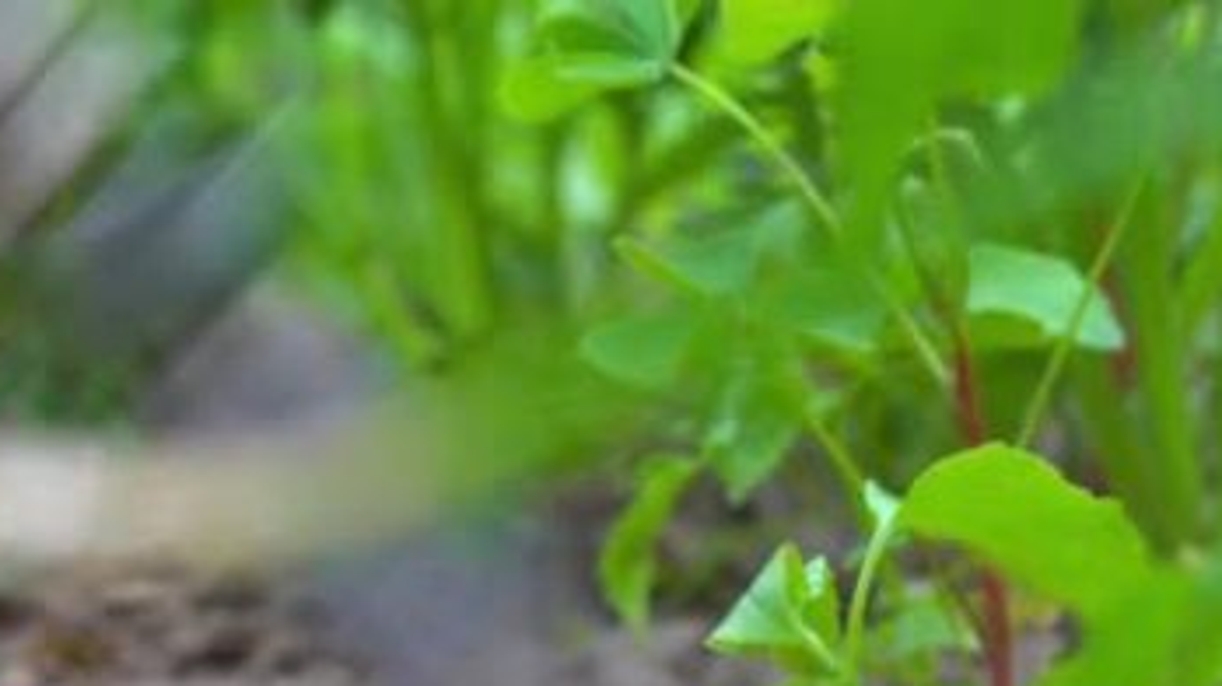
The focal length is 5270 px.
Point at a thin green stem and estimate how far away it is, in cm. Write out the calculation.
Position in the image: (817, 211)
Endpoints: (681, 64), (947, 386)
Span in the image = sqrt((947 - 681)^2 + (386 - 64)^2) = 418 px
Real span: about 6.4 cm
Distance from the camera = focal length * real span / span in the image = 5270 * 6.4 / 418 = 80.7 cm
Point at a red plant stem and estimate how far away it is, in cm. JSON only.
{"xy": [989, 579], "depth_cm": 82.9}
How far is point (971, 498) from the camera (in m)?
0.709
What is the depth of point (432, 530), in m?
1.015
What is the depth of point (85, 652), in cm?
104.5
